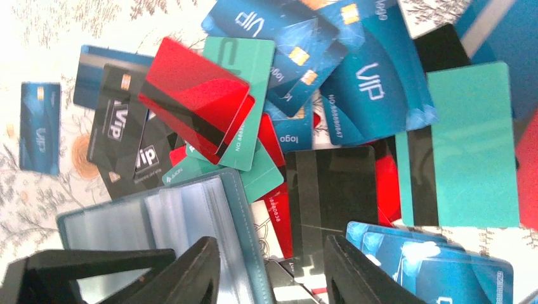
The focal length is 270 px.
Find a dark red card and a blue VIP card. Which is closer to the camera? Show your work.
Dark red card: pixel (193, 93), depth ≈ 19.4 cm
Blue VIP card: pixel (40, 94), depth ≈ 25.3 cm
Compare the depths: 19.4 < 25.3
Closer to the camera: dark red card
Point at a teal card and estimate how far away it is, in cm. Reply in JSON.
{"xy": [243, 55], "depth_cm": 18.1}
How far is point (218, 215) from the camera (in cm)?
17.6
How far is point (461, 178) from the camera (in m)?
0.145
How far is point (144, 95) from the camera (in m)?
0.211
